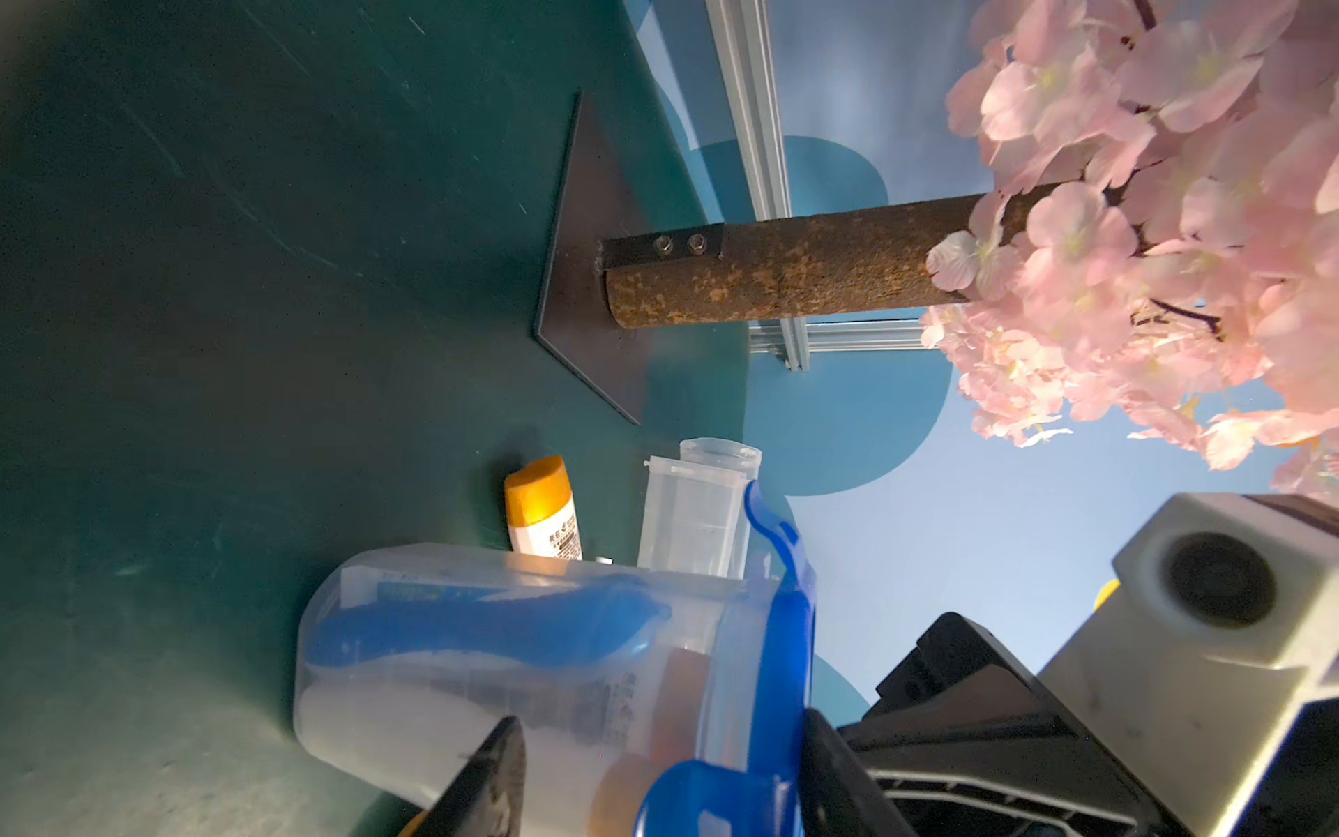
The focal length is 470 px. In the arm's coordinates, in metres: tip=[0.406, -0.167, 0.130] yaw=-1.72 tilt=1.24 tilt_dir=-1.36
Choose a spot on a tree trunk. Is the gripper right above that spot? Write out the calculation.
Tree trunk: pixel (844, 263)
Where the gripper would land: (618, 712)
Gap right in the image ~ 0.186 m
Gap up in the image ~ 0.123 m
Image right, in the arm's axes = (cos(yaw), sin(yaw)) = (cos(-1.72), sin(-1.72)) = (-0.149, -0.989)
Image up, in the arm's axes = (-sin(yaw), cos(yaw)) = (0.989, -0.149)
Move = gap right * image right + gap up * image up = 0.186 * (-0.149, -0.989) + 0.123 * (0.989, -0.149) = (0.094, -0.202) m
Goal = tip + move = (0.406, -0.167) + (0.094, -0.202) = (0.500, -0.369) m
Length of the move = sqrt(0.094**2 + (-0.202)**2) = 0.223 m
Lined up (within 0.02 m)? 0.223 >= 0.02, so no
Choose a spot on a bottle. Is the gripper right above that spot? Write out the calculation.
Bottle: pixel (537, 489)
Where the gripper would land: (618, 712)
Gap right in the image ~ 0.096 m (measured parallel to the ground, though from here the point appears left of the landing spot)
Gap up in the image ~ 0.021 m
Image right, in the arm's axes = (cos(yaw), sin(yaw)) = (cos(-1.72), sin(-1.72)) = (-0.149, -0.989)
Image up, in the arm's axes = (-sin(yaw), cos(yaw)) = (0.989, -0.149)
Move = gap right * image right + gap up * image up = 0.096 * (-0.149, -0.989) + 0.021 * (0.989, -0.149) = (0.006, -0.098) m
Goal = tip + move = (0.406, -0.167) + (0.006, -0.098) = (0.412, -0.265) m
Length of the move = sqrt(0.006**2 + (-0.098)**2) = 0.098 m
Lined up (within 0.02 m)? 0.098 >= 0.02, so no
